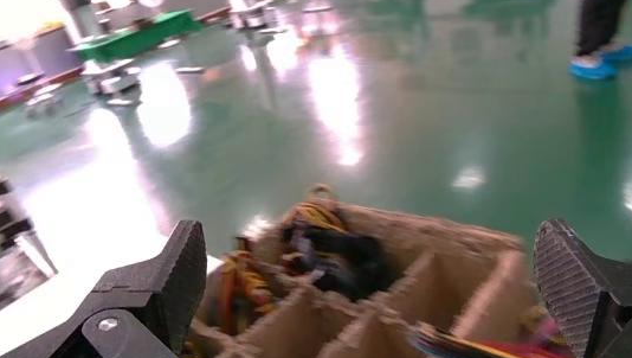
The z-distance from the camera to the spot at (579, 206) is 6.7ft.
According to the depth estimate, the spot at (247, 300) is 1.6ft from the camera.
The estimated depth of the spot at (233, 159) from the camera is 10.6ft.
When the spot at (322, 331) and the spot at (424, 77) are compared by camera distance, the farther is the spot at (424, 77).
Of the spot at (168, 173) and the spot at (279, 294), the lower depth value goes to the spot at (279, 294).
